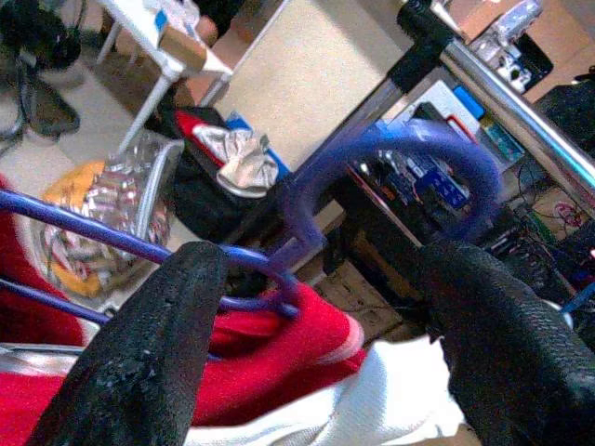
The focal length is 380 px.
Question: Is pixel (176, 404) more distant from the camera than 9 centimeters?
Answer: No

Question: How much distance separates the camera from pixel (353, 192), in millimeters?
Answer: 743 millimeters, roughly.

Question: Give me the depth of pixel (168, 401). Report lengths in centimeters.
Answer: It's roughly 6.4 centimeters from the lens.

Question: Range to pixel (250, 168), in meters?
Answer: Roughly 1.365 meters from the viewpoint.

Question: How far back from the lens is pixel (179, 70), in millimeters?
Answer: Pixel (179, 70) sits about 1207 millimeters away.

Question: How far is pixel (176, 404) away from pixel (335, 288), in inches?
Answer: The distance is about 44.1 inches.

